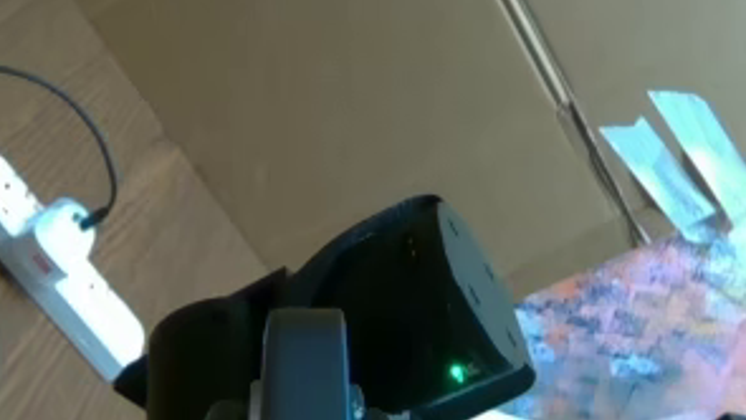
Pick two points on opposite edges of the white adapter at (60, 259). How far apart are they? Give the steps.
Real span ≈ 6.9 cm
Edge pixels: (27, 289), (95, 229)
Span in the image = √((95 - 27)² + (289 - 229)²) = 91 px
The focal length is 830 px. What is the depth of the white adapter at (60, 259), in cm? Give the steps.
Depth = focal length × real span / span in the image = 830 × 6.9 / 91 = 62.9 cm
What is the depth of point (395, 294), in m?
0.242
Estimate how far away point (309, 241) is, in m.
1.068
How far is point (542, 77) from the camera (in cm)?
95.9
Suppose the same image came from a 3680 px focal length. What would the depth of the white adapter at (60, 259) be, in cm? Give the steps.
Depth = focal length × real span / span in the image = 3680 × 6.9 / 91 = 279.0 cm
